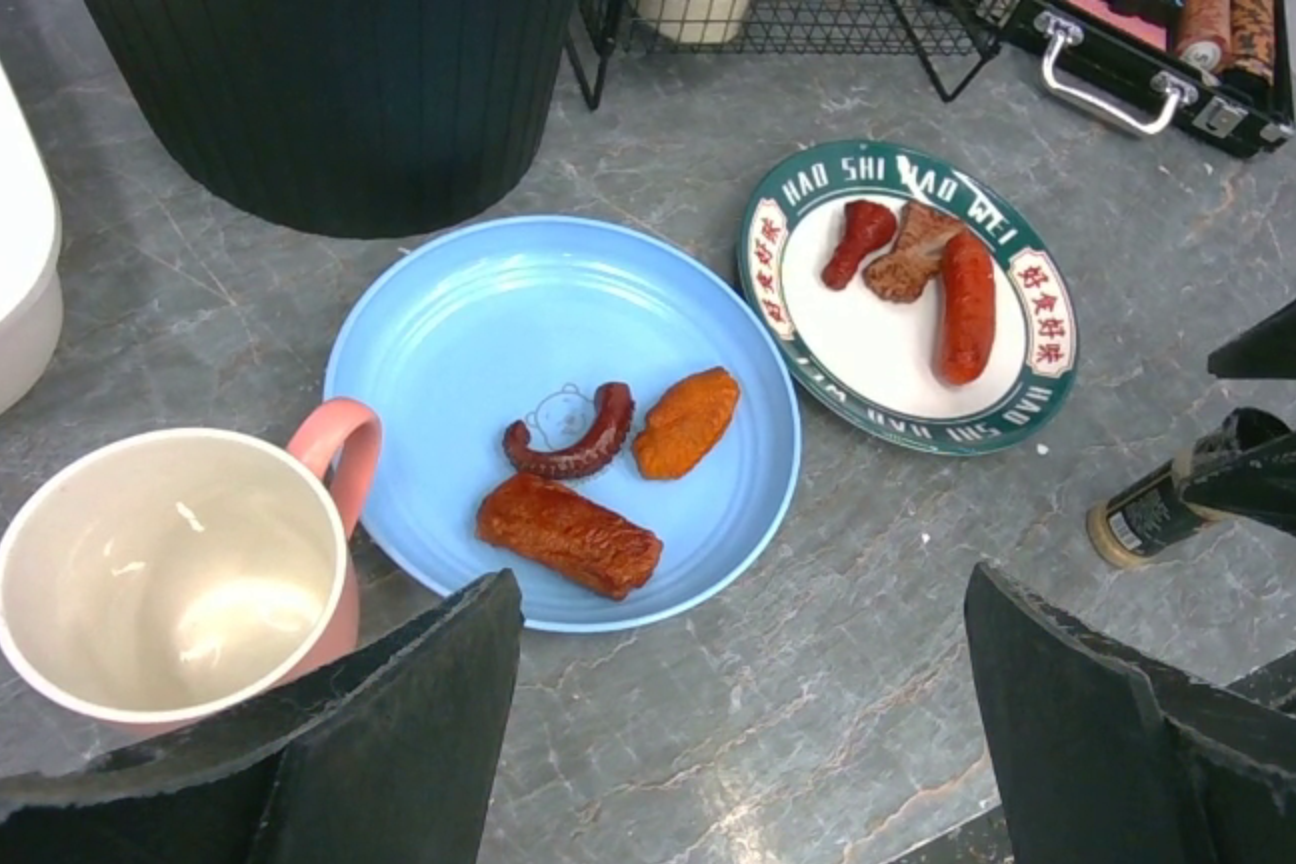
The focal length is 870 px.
Input: From this view, does the green-rimmed plate at (857, 341) appear wider than 500 mm? (yes/no)
Output: no
Input: Toward which side of the frame must the pink-handled mug be moved to get to the green-rimmed plate at (857, 341)? Say left or right.
Output: right
Input: With the blue plate at (533, 309) as the reference, is the pink-handled mug to its left or right in the image?
Output: left
Input: If the green-rimmed plate at (857, 341) is the reference, is the pink-handled mug closer to the camera or farther away?
Output: closer
Input: To get the green-rimmed plate at (857, 341) onto the pink-handled mug, is the required image direction down or up?
Output: down
Input: In the image, should the blue plate at (533, 309) move up or down to reach the pink-handled mug?
Output: down
